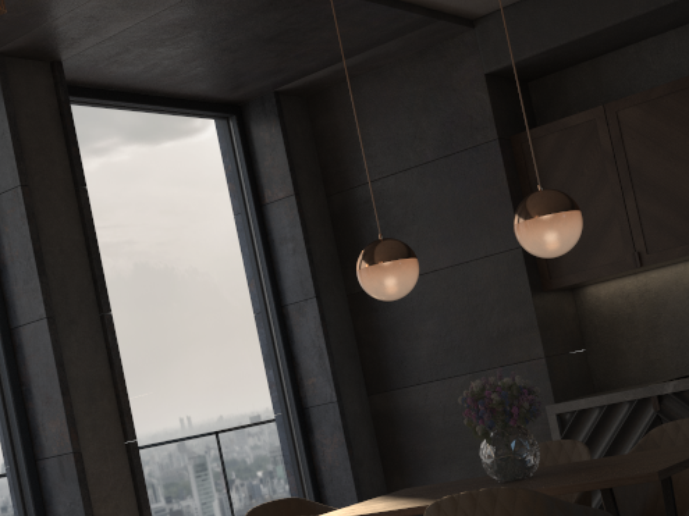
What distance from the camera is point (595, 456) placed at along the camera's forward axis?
20.4ft

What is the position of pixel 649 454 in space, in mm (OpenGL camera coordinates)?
(1079, -694, -4281)

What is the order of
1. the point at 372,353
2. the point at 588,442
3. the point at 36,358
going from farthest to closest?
the point at 372,353 > the point at 588,442 > the point at 36,358

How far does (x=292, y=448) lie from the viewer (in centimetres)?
694

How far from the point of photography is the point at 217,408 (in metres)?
6.54

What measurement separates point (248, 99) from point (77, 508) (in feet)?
9.13

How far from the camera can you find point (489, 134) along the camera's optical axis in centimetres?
664

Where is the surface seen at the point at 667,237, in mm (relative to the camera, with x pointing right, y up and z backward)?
(1634, 104, -6193)

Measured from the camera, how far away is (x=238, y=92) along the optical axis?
6985mm

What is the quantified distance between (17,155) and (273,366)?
2.09 m

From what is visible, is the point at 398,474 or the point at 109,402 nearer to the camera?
the point at 109,402

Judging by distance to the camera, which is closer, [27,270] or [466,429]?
[27,270]

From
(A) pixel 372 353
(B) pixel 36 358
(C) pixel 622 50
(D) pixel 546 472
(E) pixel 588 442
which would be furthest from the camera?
(A) pixel 372 353

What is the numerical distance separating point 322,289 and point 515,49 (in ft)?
5.65

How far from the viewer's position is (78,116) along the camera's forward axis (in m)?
6.28

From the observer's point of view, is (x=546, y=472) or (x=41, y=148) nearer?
(x=546, y=472)

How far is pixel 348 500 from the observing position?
22.4 ft

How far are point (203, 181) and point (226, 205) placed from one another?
19 cm

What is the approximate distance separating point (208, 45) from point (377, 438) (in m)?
2.48

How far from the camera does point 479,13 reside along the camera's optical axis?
6.59 m

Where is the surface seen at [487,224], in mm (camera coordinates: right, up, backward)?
(776, 178, -6652)

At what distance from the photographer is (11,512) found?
537cm

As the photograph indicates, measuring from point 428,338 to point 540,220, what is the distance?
2.80 meters
